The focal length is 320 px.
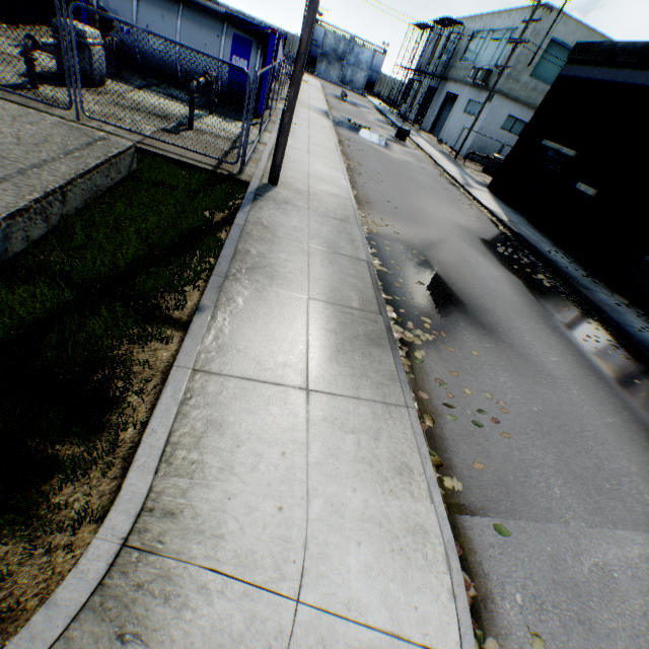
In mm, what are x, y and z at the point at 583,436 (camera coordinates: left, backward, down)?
(-4198, -5258, 1816)

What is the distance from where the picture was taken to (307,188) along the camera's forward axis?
935 cm

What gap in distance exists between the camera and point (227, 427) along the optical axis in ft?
10.6

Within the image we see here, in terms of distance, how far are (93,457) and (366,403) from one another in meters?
2.79

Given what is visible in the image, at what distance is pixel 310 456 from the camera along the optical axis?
3.27m

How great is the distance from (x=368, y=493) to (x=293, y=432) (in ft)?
3.11

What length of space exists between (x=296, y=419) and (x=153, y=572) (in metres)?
1.71

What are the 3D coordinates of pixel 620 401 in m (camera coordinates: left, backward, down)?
(-5.90, -6.48, 1.53)

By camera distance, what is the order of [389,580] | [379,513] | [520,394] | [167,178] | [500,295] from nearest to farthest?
[389,580] → [379,513] → [520,394] → [167,178] → [500,295]

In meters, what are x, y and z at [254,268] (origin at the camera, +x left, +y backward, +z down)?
(1.18, -5.45, -0.94)

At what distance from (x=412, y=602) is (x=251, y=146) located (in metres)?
11.8

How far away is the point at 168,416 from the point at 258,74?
7777 millimetres

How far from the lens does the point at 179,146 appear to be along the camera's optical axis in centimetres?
804

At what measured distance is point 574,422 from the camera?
17.9ft

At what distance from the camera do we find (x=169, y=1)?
473 inches

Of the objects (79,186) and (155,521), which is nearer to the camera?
(155,521)

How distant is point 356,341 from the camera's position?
488cm

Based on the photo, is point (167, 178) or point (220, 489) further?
point (167, 178)

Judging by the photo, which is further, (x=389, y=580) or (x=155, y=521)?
(x=389, y=580)

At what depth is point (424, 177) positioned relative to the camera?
678 inches

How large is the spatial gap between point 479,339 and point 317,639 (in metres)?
5.60

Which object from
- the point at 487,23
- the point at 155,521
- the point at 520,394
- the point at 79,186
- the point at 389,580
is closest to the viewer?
the point at 155,521

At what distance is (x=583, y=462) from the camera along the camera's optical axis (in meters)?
4.80
